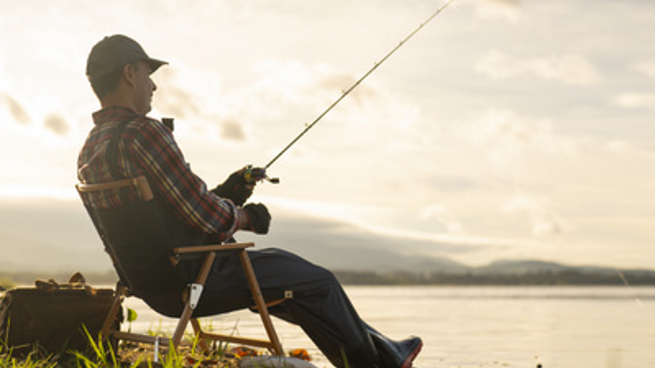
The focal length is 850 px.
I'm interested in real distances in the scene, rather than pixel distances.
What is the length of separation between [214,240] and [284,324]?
7.70 m

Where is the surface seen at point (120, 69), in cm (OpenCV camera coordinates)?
(-133, -74, 561)

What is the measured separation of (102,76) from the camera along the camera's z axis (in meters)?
5.63

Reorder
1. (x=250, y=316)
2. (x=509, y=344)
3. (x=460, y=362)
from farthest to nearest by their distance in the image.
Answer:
(x=250, y=316) → (x=509, y=344) → (x=460, y=362)

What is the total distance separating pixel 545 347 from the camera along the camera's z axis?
9.43m

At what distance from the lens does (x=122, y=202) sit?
212 inches

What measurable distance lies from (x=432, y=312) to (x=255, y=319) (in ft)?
14.2

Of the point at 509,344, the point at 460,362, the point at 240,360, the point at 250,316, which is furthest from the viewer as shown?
the point at 250,316

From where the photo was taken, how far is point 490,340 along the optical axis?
1022 cm

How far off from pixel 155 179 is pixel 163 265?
0.53 m

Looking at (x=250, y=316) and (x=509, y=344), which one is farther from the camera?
(x=250, y=316)

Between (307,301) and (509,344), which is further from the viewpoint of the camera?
(509,344)

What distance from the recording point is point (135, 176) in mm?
5324

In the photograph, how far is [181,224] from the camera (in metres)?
5.47

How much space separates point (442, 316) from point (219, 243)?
34.5 ft

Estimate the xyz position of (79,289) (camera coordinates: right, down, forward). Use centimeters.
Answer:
(-184, 79, 653)

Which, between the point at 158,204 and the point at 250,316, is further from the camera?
the point at 250,316

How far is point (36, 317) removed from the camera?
6.32 m

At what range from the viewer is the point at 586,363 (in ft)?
26.0

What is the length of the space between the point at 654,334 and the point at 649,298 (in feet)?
60.8

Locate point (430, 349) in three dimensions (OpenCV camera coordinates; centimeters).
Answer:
(112, 178, 920)

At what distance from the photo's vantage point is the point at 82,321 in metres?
6.45

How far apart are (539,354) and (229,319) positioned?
6.91 m
